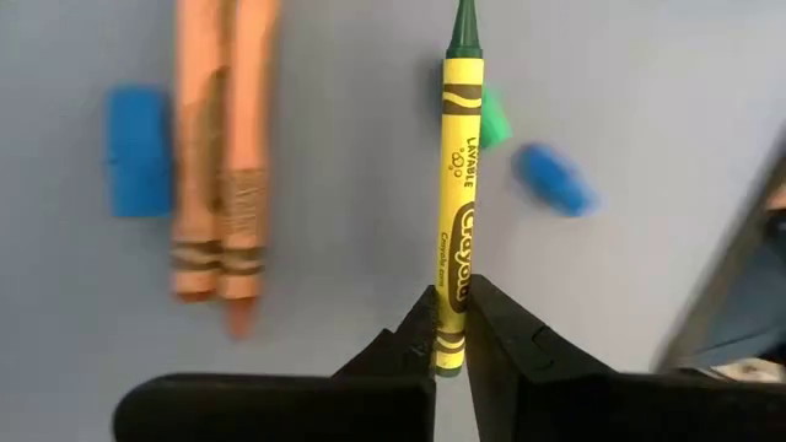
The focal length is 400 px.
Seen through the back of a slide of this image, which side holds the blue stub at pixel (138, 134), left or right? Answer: Right
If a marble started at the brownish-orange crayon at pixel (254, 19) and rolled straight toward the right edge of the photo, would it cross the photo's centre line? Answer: Yes
